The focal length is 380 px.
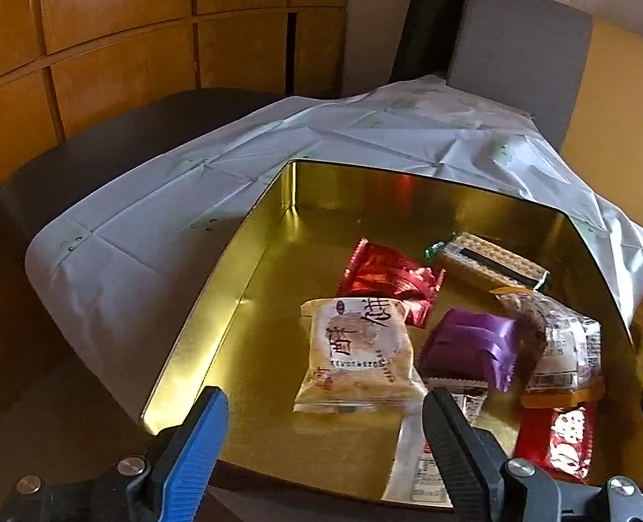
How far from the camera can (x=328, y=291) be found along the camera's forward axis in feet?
0.92

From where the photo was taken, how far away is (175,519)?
61 millimetres

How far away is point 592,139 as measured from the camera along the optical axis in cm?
78.8

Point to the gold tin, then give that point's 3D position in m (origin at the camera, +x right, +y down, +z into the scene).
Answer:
(235, 292), at (-0.061, 0.022, 0.260)

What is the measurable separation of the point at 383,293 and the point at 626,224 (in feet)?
1.35

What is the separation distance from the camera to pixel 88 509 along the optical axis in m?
0.06

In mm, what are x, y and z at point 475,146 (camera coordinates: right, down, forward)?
(225, -172, 501)

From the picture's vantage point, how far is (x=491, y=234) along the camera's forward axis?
342 millimetres

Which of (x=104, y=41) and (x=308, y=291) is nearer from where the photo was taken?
(x=308, y=291)

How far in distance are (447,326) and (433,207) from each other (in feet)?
0.50

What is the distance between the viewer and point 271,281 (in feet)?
0.94

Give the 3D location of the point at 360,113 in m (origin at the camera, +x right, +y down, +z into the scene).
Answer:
(0.066, -0.251, 0.600)

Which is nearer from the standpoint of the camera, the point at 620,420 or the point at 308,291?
the point at 620,420

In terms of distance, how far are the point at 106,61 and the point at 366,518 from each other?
83.9 cm

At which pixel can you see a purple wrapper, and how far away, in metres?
[469,347], 0.206 metres

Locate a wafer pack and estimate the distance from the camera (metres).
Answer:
(491, 259), 0.286 metres

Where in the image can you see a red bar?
(558, 442)

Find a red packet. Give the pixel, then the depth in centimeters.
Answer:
(390, 281), 26.1 centimeters

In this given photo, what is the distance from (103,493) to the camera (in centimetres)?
5.7

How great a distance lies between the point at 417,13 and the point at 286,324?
116.3cm

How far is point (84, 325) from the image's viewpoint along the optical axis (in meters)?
0.26

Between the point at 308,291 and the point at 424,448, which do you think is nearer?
the point at 424,448

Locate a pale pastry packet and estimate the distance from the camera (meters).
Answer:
(357, 356), 0.210 meters
